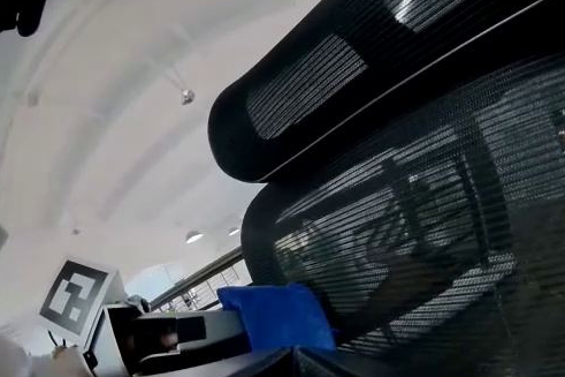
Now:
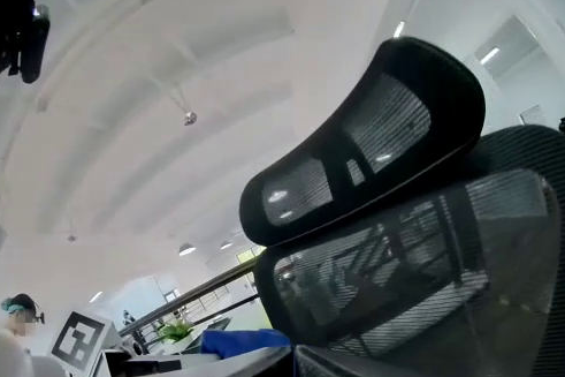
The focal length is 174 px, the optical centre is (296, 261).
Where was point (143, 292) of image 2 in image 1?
[153, 281]
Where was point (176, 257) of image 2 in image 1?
[184, 245]
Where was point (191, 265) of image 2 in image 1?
[200, 253]
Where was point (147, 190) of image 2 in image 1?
[150, 178]
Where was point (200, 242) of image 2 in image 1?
[208, 229]
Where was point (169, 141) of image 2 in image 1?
[169, 125]
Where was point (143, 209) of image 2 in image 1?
[147, 198]
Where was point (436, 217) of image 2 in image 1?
moved
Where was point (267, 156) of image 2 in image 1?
hidden
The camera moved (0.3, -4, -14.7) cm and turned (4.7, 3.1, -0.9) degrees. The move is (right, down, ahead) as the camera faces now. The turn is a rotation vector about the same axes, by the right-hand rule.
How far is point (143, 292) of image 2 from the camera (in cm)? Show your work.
In image 1: (153, 281)
Lens distortion: too large to triangulate
Estimated depth ~ 504.1 cm
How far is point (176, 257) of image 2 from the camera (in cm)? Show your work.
In image 1: (184, 245)
Lens distortion: too large to triangulate
Estimated depth ~ 547.1 cm
